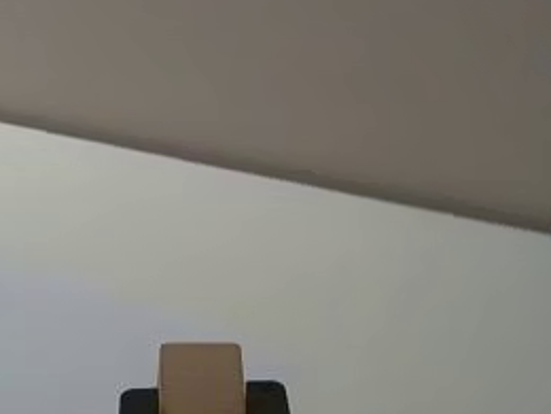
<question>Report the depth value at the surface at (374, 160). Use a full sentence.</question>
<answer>The surface at (374, 160) lies at roughly 43.8 centimeters from the camera.</answer>
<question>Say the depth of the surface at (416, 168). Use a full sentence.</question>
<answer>The camera is separated from the surface at (416, 168) by 43.5 centimeters.</answer>
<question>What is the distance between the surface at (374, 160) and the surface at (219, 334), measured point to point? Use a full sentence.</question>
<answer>Measured in 3D, the distance from the surface at (374, 160) to the surface at (219, 334) is 13.4 centimeters.</answer>
